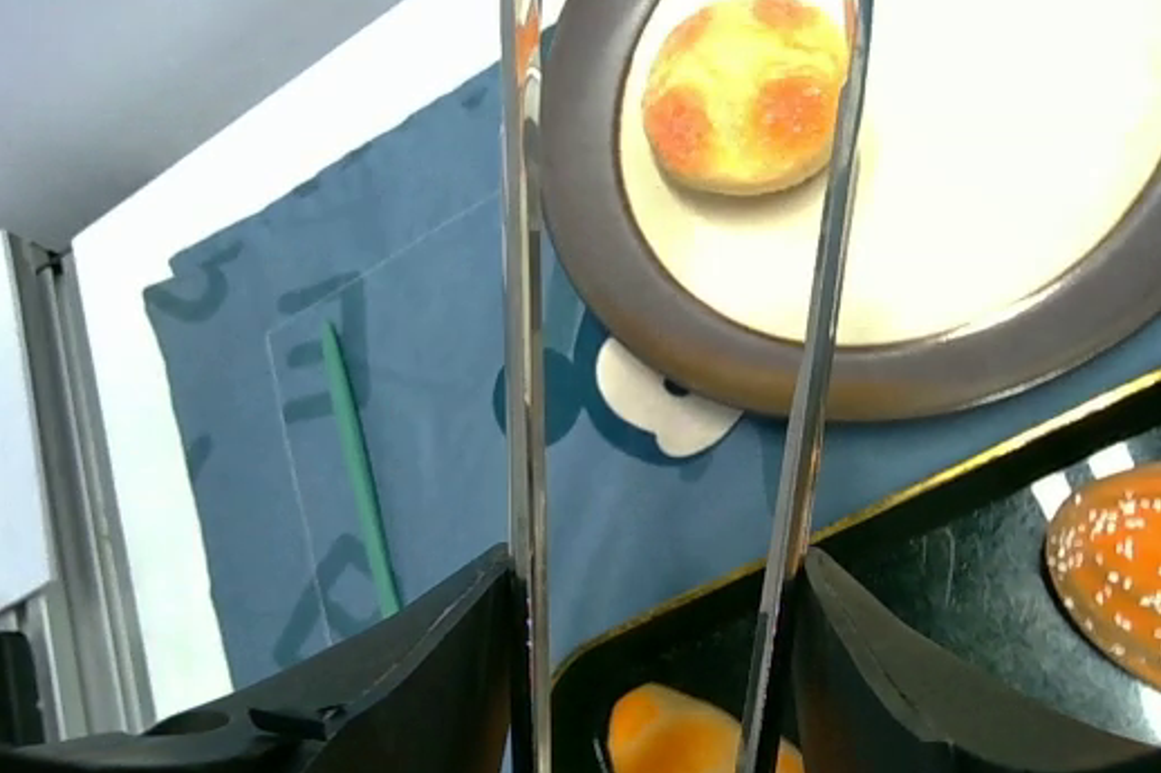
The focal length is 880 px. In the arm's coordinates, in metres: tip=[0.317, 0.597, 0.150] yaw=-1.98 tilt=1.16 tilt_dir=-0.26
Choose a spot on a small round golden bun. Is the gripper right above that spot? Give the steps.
Small round golden bun: at (747, 75)
Where the gripper would land: (807, 619)
Error right in the image ≈ -0.004 m
Error up in the image ≈ 0.152 m
Image right, in the arm's axes = (cos(yaw), sin(yaw)) = (cos(-1.98), sin(-1.98)) = (-0.398, -0.917)
Image up, in the arm's axes = (-sin(yaw), cos(yaw)) = (0.917, -0.398)
Move = error right · image right + error up · image up = -0.004 · (-0.398, -0.917) + 0.152 · (0.917, -0.398) = (0.141, -0.057) m
Target = tip + move = (0.317, 0.597) + (0.141, -0.057) = (0.458, 0.540) m
Distance to move = √(0.141² + (-0.057)²) = 0.152 m
Lined up (within 0.02 m)? 0.152 ≥ 0.02, so no
